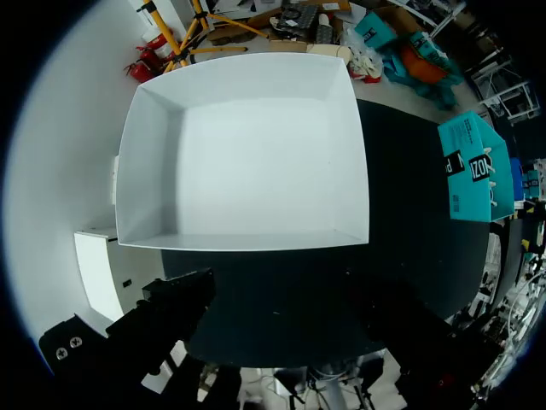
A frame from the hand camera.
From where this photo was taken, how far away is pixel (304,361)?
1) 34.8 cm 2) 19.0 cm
1

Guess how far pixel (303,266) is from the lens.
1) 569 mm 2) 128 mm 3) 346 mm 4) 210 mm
3

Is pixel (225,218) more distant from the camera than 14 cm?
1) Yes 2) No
1

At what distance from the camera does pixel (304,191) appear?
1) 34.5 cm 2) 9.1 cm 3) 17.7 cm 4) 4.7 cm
1

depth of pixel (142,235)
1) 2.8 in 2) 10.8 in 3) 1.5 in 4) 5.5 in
2

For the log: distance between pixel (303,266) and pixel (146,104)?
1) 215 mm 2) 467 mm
2

